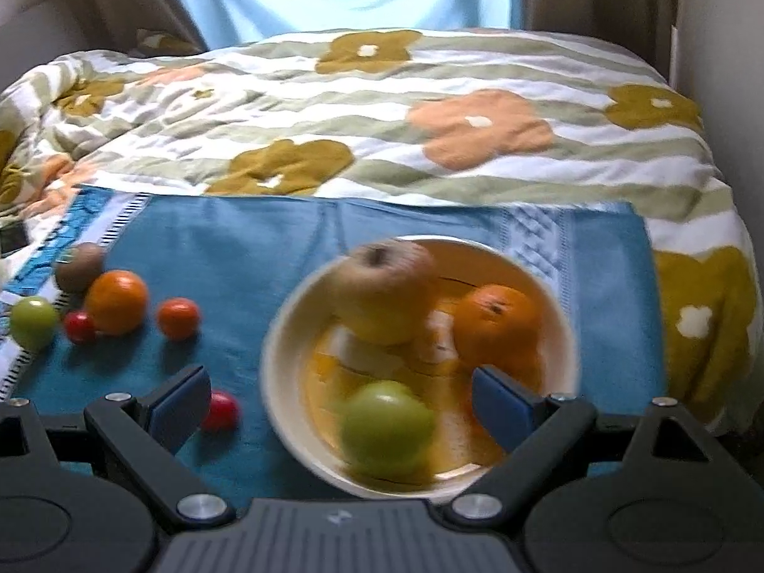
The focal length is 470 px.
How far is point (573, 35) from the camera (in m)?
1.117
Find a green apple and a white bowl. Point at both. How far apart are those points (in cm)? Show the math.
Green apple: pixel (388, 428), depth ≈ 23.4 cm
White bowl: pixel (305, 317), depth ≈ 33.8 cm
Gap across the image ≈ 6.9 cm
Depth gap = 33.8 − 23.4 = 10.4 cm
Total distance = √(gap across the image² + depth gap²) = √(6.9² + 10.4²) = 12.5 cm
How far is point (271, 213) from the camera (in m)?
0.468
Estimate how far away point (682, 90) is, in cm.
102.2
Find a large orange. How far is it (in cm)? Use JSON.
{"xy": [116, 297], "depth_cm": 36.5}
